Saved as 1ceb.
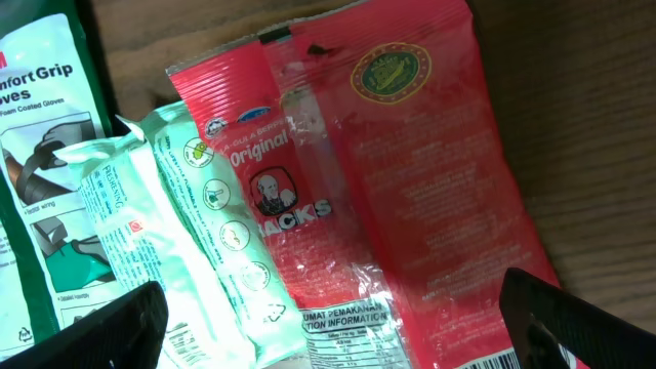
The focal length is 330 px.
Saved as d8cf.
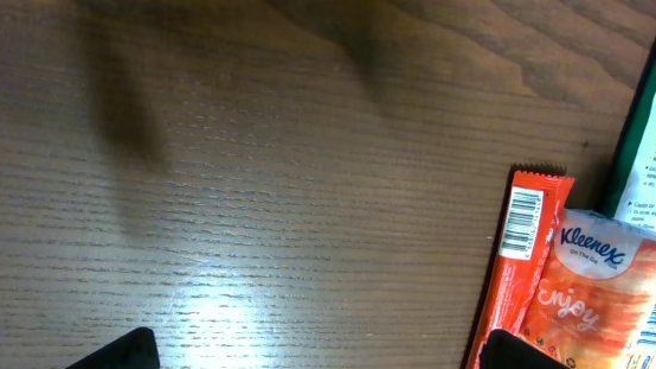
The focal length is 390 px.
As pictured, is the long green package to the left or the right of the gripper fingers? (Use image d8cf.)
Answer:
Right
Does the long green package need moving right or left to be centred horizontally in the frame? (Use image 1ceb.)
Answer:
Right
